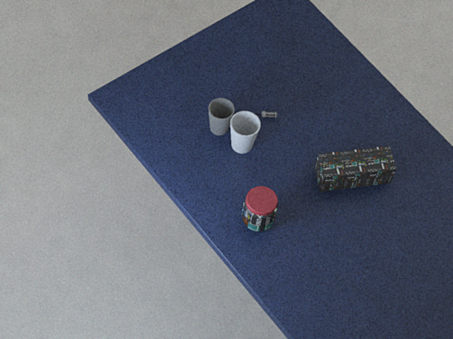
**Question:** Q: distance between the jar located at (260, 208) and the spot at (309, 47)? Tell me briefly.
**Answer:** Estimated: 2.0 ft.

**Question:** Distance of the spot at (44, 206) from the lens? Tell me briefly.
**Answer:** Estimated at 12.4 ft.

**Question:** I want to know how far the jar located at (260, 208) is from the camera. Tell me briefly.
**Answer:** Roughly 9.5 ft from the viewpoint.

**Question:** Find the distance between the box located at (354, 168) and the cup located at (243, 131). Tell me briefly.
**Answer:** I get 1.0 ft.

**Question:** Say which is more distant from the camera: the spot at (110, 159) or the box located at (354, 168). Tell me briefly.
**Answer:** It's the spot at (110, 159).

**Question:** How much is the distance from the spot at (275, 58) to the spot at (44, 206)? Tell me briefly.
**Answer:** roughly 3.3 ft

